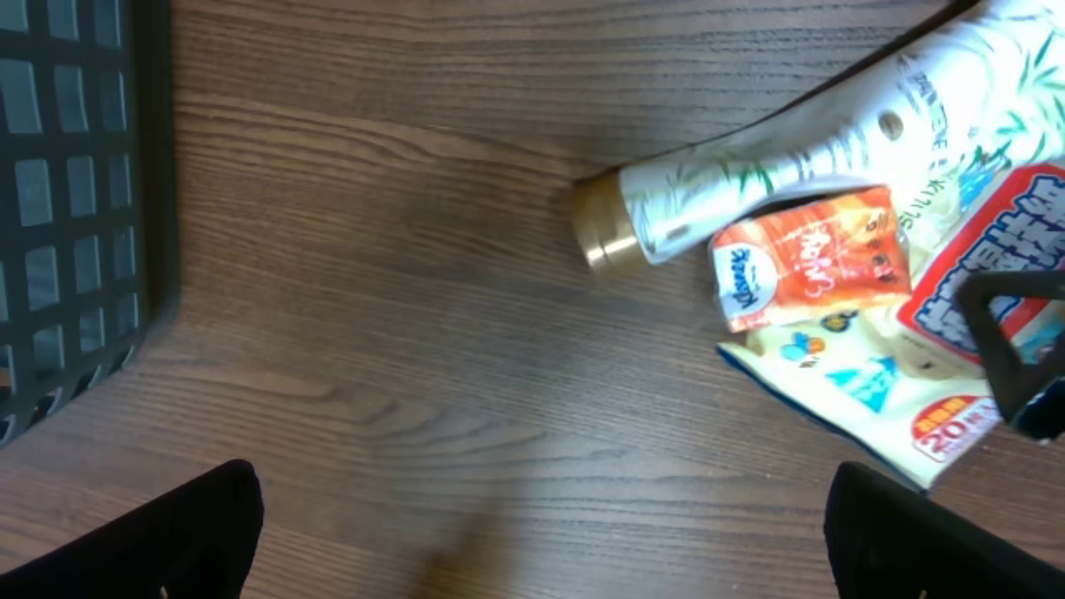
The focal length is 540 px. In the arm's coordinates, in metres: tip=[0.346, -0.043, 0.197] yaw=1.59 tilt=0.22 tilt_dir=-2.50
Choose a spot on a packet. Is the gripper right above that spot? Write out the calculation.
Packet: at (807, 258)
Where the gripper would land: (581, 260)
Gap right in the picture ≈ 0.100 m
Gap up in the picture ≈ 0.013 m
Picture right, in the arm's axes = (cos(yaw), sin(yaw)) = (cos(1.59), sin(1.59)) = (-0.019, 1.000)
Picture up, in the arm's axes = (-sin(yaw), cos(yaw)) = (-1.000, -0.019)
Move = gap right × picture right + gap up × picture up = 0.100 × (-0.019, 1.000) + 0.013 × (-1.000, -0.019) = (-0.015, 0.100) m
New position = tip + move = (0.346, -0.043) + (-0.015, 0.100) = (0.331, 0.057) m
Length of the move = √((-0.015)² + 0.100²) = 0.101 m
Lined up (within 0.02 m)? 0.101 ≥ 0.02, so no
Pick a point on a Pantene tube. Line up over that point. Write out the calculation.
Pantene tube: at (952, 108)
Where the gripper would land: (581, 260)
Gap right in the picture ≈ 0.137 m
Gap up in the picture ≈ 0.074 m
Picture right, in the arm's axes = (cos(yaw), sin(yaw)) = (cos(1.59), sin(1.59)) = (-0.019, 1.000)
Picture up, in the arm's axes = (-sin(yaw), cos(yaw)) = (-1.000, -0.019)
Move = gap right × picture right + gap up × picture up = 0.137 × (-0.019, 1.000) + 0.074 × (-1.000, -0.019) = (-0.077, 0.136) m
New position = tip + move = (0.346, -0.043) + (-0.077, 0.136) = (0.269, 0.093) m
Length of the move = √((-0.077)² + 0.136²) = 0.156 m
Lined up to begin with (within 0.02 m)? 0.156 ≥ 0.02, so no
